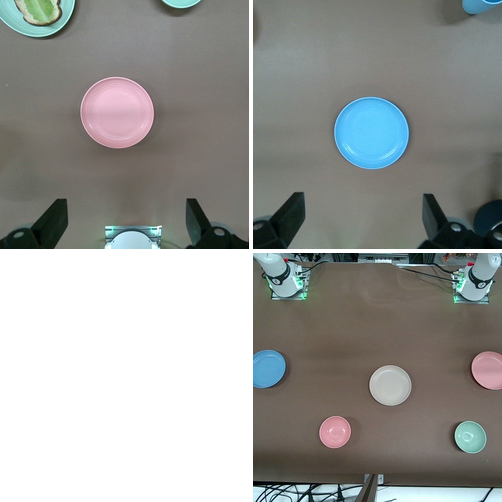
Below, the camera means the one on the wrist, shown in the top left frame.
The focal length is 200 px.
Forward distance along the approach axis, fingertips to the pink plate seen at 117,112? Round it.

That'd be 41 centimetres.

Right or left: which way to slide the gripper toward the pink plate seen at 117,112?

left

